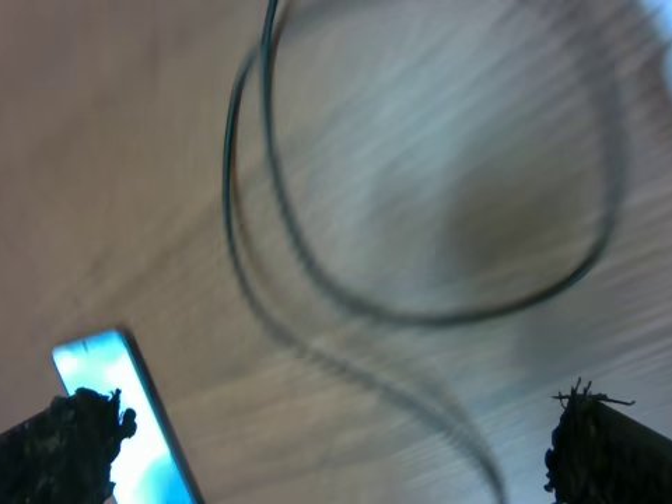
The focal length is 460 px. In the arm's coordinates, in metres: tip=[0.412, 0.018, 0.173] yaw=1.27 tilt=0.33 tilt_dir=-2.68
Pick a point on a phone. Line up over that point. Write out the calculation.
Phone: pixel (98, 361)
Going straight down, the gripper lands at: (414, 250)
Error right in the picture ~ -0.227 m
Error up in the picture ~ -0.094 m
Picture right, in the arm's axes = (cos(yaw), sin(yaw)) = (cos(1.27), sin(1.27)) = (0.296, 0.955)
Picture up, in the arm's axes = (-sin(yaw), cos(yaw)) = (-0.955, 0.296)
Move = error right * picture right + error up * picture up = -0.227 * (0.296, 0.955) + (-0.094) * (-0.955, 0.296) = (0.023, -0.245) m
New position = tip + move = (0.412, 0.018) + (0.023, -0.245) = (0.435, -0.227) m
Distance to move = sqrt(0.023**2 + (-0.245)**2) = 0.246 m
Lined up already (within 0.02 m)? 0.246 >= 0.02, so no
